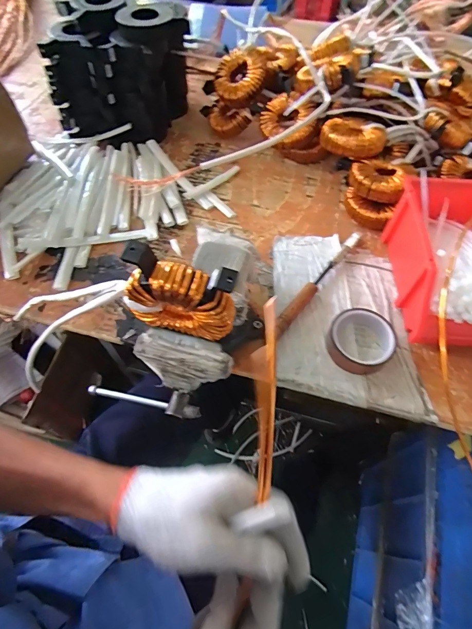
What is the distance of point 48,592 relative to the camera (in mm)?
403

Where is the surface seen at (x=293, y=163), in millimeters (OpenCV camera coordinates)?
(123, -321, 742)

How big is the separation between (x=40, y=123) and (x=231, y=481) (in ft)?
2.98

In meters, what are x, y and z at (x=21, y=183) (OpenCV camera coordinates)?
(-0.409, -0.250, 0.666)

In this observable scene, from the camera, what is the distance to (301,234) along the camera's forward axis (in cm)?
63.8

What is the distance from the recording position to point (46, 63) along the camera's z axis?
2.103ft

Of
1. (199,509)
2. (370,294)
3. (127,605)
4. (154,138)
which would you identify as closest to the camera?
(199,509)

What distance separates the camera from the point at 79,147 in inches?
28.25

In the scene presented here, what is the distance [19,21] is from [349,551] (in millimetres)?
1833

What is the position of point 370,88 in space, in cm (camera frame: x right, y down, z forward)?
(25.0, -42.0, 64.7)

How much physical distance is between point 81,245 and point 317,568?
1.11 metres

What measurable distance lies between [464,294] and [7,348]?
3.882 feet

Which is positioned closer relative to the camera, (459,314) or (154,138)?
(459,314)

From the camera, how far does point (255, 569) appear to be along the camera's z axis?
0.26 m

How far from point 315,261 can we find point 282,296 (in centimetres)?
9.9

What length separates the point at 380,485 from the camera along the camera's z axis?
3.283 ft

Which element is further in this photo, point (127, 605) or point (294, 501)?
point (294, 501)

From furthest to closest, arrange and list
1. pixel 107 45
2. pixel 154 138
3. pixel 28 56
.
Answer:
pixel 28 56
pixel 154 138
pixel 107 45

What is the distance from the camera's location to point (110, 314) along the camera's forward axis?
548 mm

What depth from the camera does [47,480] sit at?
12.00 inches

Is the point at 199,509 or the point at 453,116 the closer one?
the point at 199,509

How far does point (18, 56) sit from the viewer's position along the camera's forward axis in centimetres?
97.2

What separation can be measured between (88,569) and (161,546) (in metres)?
0.26
